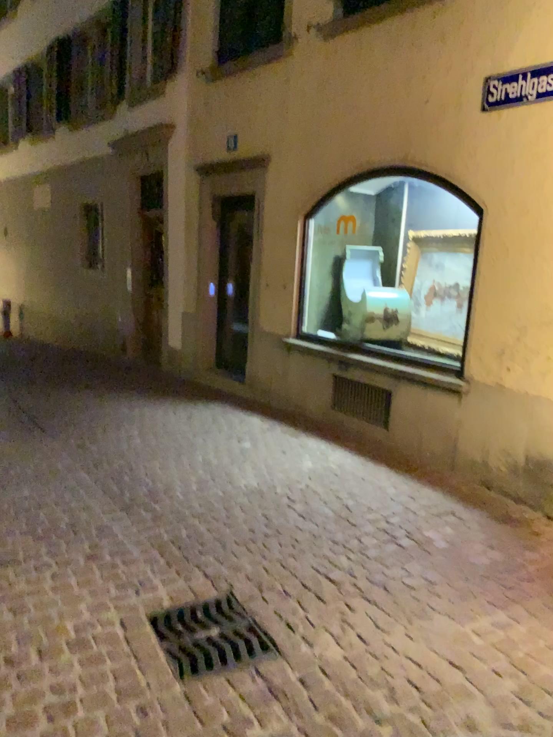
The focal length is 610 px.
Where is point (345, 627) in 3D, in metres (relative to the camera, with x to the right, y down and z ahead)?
(0.28, 1.07, 2.46)

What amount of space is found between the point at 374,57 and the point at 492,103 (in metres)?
1.21

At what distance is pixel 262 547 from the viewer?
3.17 metres

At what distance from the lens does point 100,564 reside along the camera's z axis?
294 cm

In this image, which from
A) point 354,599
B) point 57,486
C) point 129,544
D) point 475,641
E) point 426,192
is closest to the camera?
point 475,641

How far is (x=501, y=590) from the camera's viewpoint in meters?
2.78

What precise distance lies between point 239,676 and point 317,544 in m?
1.11

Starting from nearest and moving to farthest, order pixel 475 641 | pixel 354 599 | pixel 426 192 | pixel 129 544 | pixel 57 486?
pixel 475 641 → pixel 354 599 → pixel 129 544 → pixel 57 486 → pixel 426 192

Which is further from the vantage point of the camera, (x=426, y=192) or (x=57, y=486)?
(x=426, y=192)

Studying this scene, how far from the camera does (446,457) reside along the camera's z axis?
4.27 meters

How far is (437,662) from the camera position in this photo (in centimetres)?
223

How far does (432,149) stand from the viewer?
4230mm

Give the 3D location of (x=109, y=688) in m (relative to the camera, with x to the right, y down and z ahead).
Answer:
(-0.56, 1.11, 2.07)

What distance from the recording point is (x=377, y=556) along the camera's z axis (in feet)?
10.2

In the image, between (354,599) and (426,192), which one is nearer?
(354,599)

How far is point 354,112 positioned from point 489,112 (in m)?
1.24

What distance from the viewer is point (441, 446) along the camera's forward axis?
14.1ft

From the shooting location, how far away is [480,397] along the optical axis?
402 centimetres

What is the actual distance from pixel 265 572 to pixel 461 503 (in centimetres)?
152

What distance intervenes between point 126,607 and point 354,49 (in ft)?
14.0

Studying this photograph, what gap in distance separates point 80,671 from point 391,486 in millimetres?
2425

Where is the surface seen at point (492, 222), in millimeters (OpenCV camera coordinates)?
(1368, -874, 3869)
